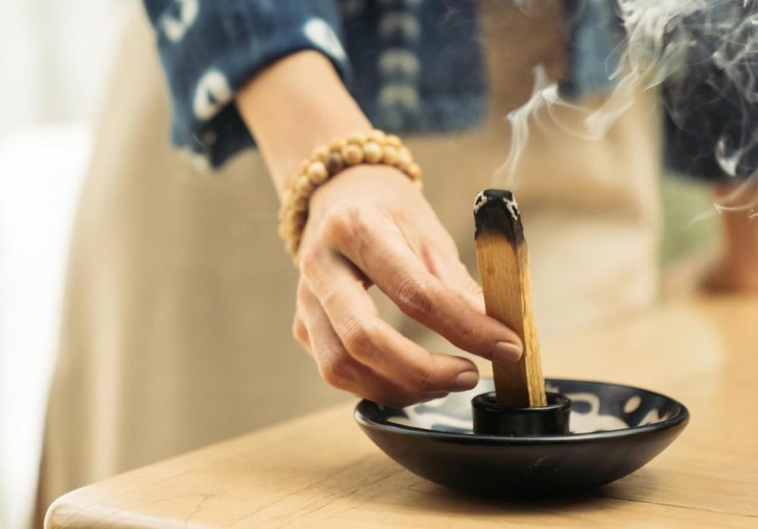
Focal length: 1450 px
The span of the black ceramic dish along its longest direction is 11.5 cm.
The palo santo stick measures 1.8 cm across.
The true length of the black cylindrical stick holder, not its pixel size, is 3.7 cm.
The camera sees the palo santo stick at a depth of 56.6 cm.
